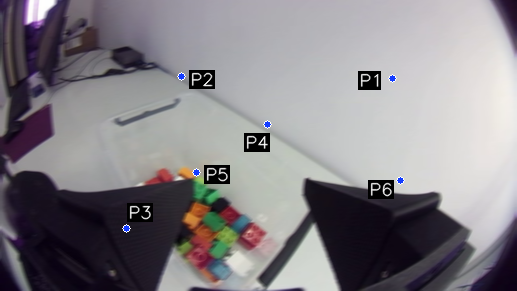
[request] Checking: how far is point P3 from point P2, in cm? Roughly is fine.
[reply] around 79 cm
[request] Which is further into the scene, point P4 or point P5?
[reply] point P4
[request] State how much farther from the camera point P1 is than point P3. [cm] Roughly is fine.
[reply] around 29 cm
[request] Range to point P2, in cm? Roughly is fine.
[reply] around 74 cm
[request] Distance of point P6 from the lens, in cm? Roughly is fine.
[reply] around 41 cm
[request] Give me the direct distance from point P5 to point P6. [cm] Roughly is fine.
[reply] around 57 cm
